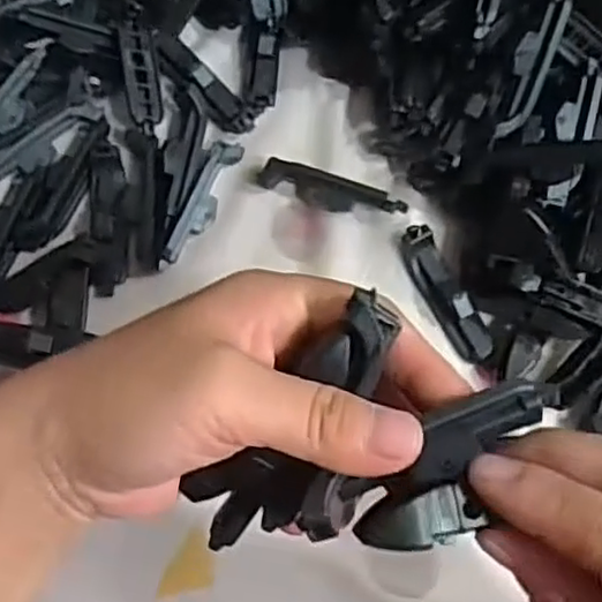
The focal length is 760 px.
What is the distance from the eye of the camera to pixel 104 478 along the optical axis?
20.4cm

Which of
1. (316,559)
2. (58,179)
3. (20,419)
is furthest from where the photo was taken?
(58,179)

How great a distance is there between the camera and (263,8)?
39.4cm

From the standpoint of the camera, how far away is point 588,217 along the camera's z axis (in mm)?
355

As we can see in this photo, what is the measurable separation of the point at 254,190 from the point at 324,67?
0.082m

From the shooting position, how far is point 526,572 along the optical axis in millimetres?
194

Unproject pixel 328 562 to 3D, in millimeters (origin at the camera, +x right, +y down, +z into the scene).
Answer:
(12, 116, 345)

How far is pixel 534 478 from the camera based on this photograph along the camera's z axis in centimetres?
18.8

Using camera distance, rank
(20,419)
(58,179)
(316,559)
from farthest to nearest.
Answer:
(58,179), (316,559), (20,419)

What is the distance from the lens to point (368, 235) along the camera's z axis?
1.273 ft

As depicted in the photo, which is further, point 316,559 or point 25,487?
point 316,559

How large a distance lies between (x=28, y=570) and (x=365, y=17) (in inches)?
11.00

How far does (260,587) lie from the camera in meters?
0.345

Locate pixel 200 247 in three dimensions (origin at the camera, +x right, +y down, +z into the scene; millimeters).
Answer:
(-51, -27, 382)

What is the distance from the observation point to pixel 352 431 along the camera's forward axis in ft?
0.641

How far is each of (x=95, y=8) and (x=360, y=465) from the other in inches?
12.79

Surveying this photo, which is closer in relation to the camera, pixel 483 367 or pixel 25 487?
pixel 25 487

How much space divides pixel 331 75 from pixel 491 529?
0.284 metres

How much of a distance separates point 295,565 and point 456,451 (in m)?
0.167

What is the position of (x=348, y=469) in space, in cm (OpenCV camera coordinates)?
(1.2, 4.3, 19.5)

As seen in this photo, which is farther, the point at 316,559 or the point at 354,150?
the point at 354,150

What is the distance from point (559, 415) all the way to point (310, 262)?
0.460 feet

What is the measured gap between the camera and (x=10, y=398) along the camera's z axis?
0.695 ft
